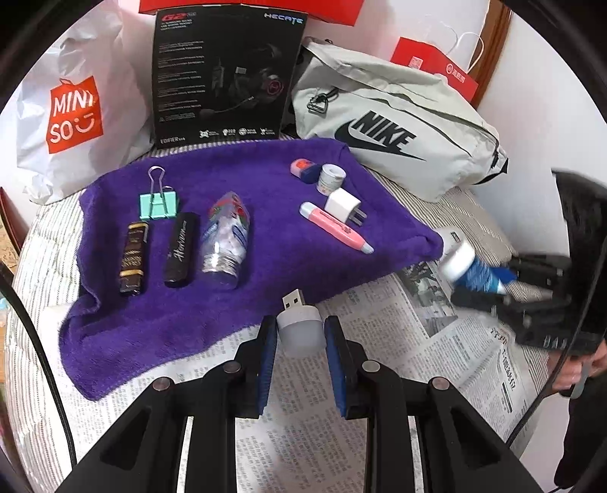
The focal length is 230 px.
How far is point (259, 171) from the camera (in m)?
0.284
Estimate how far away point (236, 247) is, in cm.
17.7
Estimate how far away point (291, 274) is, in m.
0.198
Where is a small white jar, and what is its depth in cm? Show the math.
Pixel: (330, 178)
Endpoints: (319, 174), (341, 185)
Span in the image = sqrt((341 - 319)^2 + (185 - 174)^2) = 25 px
Physical span ≈ 3.0 cm
Depth = focal length * physical span / span in the image = 230 * 3.0 / 25 = 27.6 cm
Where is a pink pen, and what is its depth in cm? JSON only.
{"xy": [334, 228], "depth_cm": 23.6}
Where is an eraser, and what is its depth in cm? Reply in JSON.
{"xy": [304, 169], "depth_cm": 27.8}
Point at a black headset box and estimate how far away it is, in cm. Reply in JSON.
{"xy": [224, 76], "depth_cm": 23.7}
